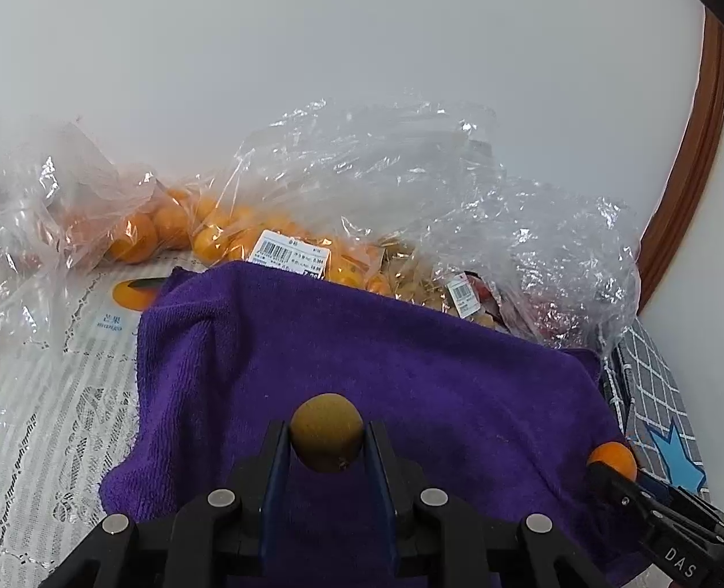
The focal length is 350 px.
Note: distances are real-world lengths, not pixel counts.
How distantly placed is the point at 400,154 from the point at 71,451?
341 mm

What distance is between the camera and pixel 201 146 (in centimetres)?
29.7

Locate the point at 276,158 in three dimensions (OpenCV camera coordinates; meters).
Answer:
(-0.071, -0.120, 0.285)

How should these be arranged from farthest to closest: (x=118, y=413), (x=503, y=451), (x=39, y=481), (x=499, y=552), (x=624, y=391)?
(x=624, y=391) → (x=503, y=451) → (x=118, y=413) → (x=39, y=481) → (x=499, y=552)

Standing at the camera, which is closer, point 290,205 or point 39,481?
point 39,481

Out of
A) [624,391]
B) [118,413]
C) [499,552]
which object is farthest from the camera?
[624,391]

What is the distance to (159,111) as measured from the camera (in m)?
0.27

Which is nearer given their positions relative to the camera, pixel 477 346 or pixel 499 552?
pixel 499 552

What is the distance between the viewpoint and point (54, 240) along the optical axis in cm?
15.3

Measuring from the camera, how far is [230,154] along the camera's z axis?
0.30m

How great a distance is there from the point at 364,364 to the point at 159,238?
189 millimetres

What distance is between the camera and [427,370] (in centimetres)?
24.9

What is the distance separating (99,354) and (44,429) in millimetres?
58

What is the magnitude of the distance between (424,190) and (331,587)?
32.6 centimetres

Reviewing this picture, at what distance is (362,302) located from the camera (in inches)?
9.40

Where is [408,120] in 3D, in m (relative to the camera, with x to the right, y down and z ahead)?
(0.041, -0.143, 0.263)

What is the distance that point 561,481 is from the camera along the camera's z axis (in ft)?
0.65

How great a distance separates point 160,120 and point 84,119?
89 mm

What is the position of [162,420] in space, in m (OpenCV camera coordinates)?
(-0.075, 0.046, 0.112)

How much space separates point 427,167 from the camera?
0.33 metres

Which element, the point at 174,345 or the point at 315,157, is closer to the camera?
the point at 174,345

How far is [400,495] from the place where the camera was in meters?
0.07

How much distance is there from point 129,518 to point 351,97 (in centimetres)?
36.3
